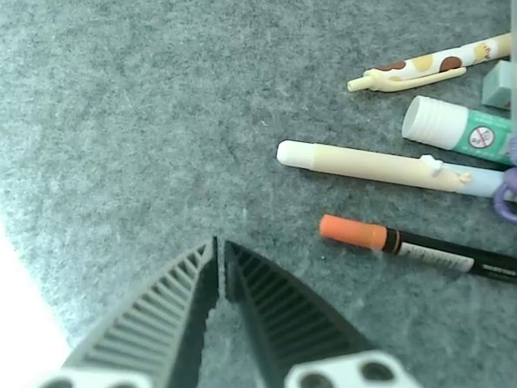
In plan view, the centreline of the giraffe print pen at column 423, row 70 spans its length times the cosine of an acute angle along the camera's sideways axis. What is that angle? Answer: roughly 17°
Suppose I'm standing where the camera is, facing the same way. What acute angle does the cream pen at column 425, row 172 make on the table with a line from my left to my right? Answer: roughly 8°
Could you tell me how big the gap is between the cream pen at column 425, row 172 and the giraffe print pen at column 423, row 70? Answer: roughly 34 mm
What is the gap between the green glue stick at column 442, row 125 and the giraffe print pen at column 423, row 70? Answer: roughly 14 mm
